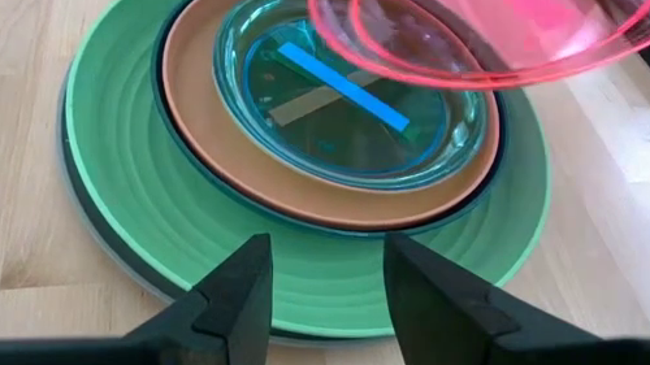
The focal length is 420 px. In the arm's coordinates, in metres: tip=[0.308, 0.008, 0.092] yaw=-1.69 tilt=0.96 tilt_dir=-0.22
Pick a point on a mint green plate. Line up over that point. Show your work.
Mint green plate: at (182, 224)
Spot straight below the gripper: (288, 330)
Error right in the picture ≈ -0.046 m
Error up in the picture ≈ 0.050 m
Picture right, in the arm's axes = (cos(yaw), sin(yaw)) = (cos(-1.69), sin(-1.69)) = (-0.119, -0.993)
Picture up, in the arm's axes = (-sin(yaw), cos(yaw)) = (0.993, -0.119)
Move = error right × picture right + error up × picture up = -0.046 × (-0.119, -0.993) + 0.050 × (0.993, -0.119) = (0.055, 0.040) m
New position = tip + move = (0.308, 0.008) + (0.055, 0.040) = (0.363, 0.048) m
Distance to move = √(0.055² + 0.040²) = 0.068 m
Lined up before the move (within 0.02 m)? 0.068 ≥ 0.02, so no
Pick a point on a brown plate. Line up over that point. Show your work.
Brown plate: at (315, 201)
Spot straight below the gripper: (288, 330)
Error right in the picture ≈ 0.011 m
Error up in the picture ≈ 0.057 m
Picture right, in the arm's axes = (cos(yaw), sin(yaw)) = (cos(-1.69), sin(-1.69)) = (-0.119, -0.993)
Picture up, in the arm's axes = (-sin(yaw), cos(yaw)) = (0.993, -0.119)
Move = error right × picture right + error up × picture up = 0.011 × (-0.119, -0.993) + 0.057 × (0.993, -0.119) = (0.055, -0.018) m
New position = tip + move = (0.308, 0.008) + (0.055, -0.018) = (0.363, -0.010) m
Distance to move = √(0.055² + (-0.018)²) = 0.058 m
Lined up before the move (within 0.02 m)? 0.058 ≥ 0.02, so no
